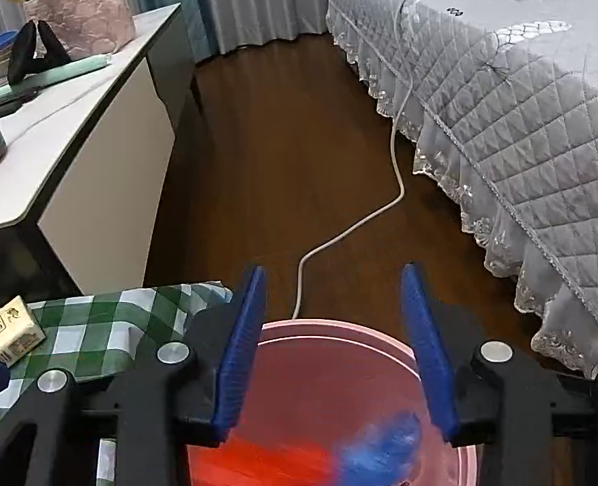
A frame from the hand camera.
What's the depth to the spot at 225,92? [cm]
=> 156.2 cm or so.
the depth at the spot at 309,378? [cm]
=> 37.8 cm, roughly.
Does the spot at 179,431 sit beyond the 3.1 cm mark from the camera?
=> yep
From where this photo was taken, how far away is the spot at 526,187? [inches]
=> The camera is 17.7 in from the spot at 526,187.
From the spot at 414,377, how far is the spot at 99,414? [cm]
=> My estimate is 27.8 cm.
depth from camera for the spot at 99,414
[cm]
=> Close to 7.1 cm.
